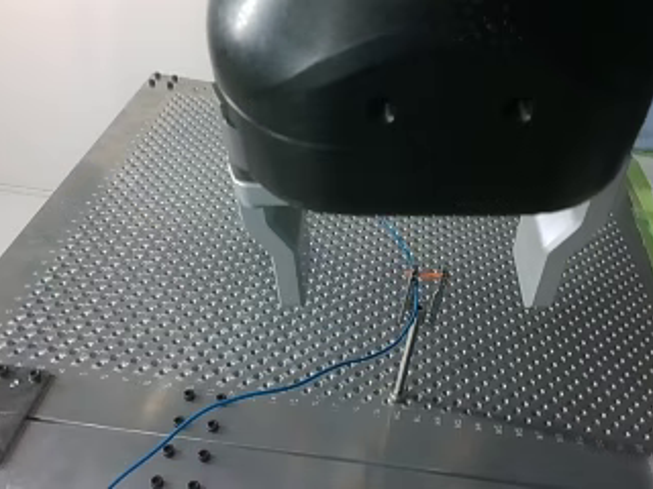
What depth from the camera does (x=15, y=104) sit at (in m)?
1.74

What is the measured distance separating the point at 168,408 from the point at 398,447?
0.21m

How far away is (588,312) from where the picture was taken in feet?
2.39

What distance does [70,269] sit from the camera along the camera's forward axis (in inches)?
28.14

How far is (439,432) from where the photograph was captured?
57.8cm

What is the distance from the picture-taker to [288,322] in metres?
0.68

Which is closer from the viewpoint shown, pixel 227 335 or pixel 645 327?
pixel 227 335

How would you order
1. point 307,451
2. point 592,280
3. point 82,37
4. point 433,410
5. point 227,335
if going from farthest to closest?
point 82,37 → point 592,280 → point 227,335 → point 433,410 → point 307,451

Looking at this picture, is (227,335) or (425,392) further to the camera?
(227,335)

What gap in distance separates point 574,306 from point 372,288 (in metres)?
0.25

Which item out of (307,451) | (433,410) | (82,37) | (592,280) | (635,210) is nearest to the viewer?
(307,451)

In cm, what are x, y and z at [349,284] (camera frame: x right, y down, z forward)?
(2.8, 4.7, 73.4)

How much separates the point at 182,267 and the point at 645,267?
601mm

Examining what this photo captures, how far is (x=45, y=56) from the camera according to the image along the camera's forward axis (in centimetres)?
163.2

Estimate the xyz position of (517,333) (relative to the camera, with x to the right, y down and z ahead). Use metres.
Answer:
(0.217, 0.101, 0.692)

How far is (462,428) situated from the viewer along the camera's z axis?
0.58 metres

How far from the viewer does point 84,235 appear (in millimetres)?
764

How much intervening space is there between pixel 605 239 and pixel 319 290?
1.400ft

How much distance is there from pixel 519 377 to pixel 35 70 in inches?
59.55

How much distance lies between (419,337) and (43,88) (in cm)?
141.9

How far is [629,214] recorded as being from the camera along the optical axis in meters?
0.91

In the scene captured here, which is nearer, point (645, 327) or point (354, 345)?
point (354, 345)

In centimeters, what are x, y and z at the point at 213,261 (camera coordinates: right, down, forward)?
(-13.4, 2.1, 74.6)
